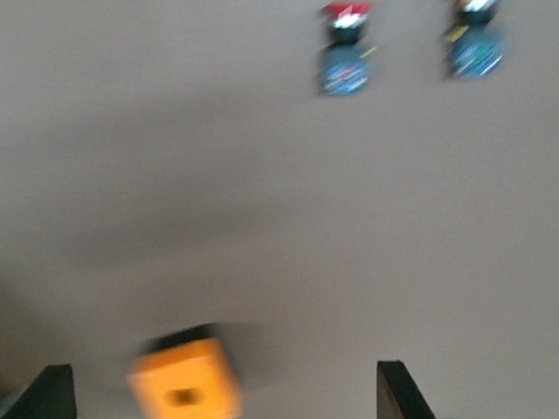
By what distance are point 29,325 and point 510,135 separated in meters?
0.529

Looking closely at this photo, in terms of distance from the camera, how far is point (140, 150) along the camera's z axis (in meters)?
0.488

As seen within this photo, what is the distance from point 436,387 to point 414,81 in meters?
0.339

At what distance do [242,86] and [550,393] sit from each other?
1.572ft

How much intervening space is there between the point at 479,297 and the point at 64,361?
0.453 m

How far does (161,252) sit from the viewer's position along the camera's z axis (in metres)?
0.523

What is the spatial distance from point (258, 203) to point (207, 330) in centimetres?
15.4

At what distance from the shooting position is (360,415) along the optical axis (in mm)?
596

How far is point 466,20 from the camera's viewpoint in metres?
0.442

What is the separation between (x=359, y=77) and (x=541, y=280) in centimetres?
29.4

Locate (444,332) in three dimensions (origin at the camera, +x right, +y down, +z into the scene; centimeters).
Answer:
(17.6, 13.1, 56.2)

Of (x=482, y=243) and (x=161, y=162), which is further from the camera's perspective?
(x=482, y=243)

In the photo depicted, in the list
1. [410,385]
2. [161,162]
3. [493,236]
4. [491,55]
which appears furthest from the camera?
[493,236]

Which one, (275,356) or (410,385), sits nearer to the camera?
(410,385)

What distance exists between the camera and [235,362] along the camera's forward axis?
22.37 inches

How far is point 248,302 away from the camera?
0.545 metres

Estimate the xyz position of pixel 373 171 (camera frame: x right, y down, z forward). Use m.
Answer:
(0.091, -0.037, 0.502)

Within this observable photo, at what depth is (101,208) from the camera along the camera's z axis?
1.661ft

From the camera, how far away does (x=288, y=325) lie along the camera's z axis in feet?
1.821

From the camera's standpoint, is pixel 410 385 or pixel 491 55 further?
pixel 491 55

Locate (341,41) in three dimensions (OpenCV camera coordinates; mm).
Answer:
(54, -145, 440)

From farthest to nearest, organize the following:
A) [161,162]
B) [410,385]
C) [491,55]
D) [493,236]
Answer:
[493,236]
[161,162]
[491,55]
[410,385]

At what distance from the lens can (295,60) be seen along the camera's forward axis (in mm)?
464
